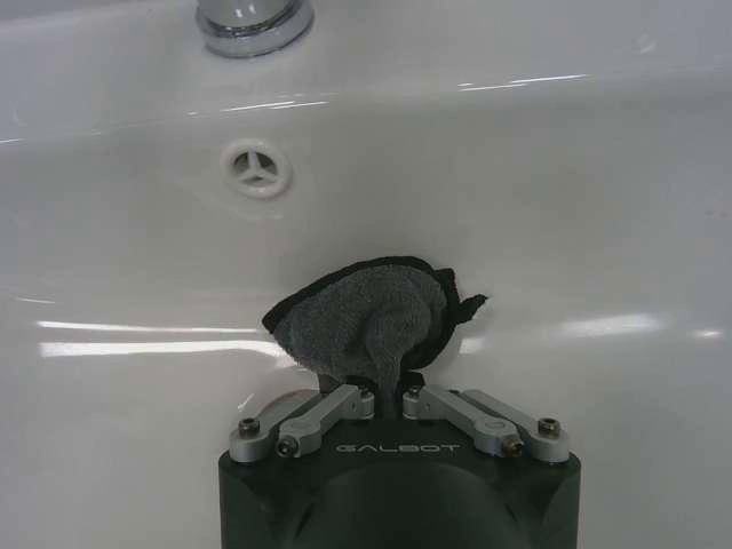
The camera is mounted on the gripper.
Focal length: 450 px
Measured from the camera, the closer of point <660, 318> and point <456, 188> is point <456, 188>.
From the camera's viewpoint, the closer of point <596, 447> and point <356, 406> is point <356, 406>.
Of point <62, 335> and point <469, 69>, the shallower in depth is point <469, 69>.
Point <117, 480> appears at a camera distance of 0.224 m.
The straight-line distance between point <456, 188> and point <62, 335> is 0.211 m.
